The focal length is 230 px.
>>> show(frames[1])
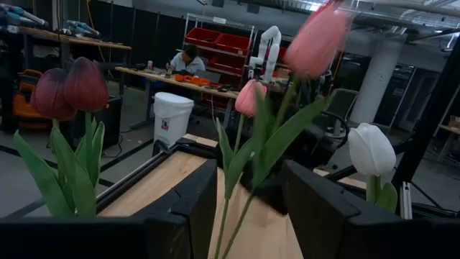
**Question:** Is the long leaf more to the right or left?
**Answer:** left

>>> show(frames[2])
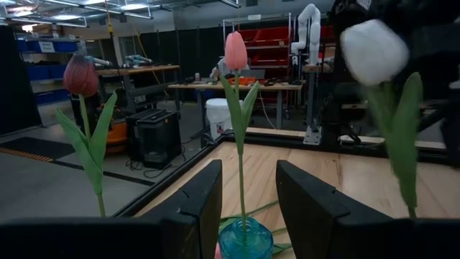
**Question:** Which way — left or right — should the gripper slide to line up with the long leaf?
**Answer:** left

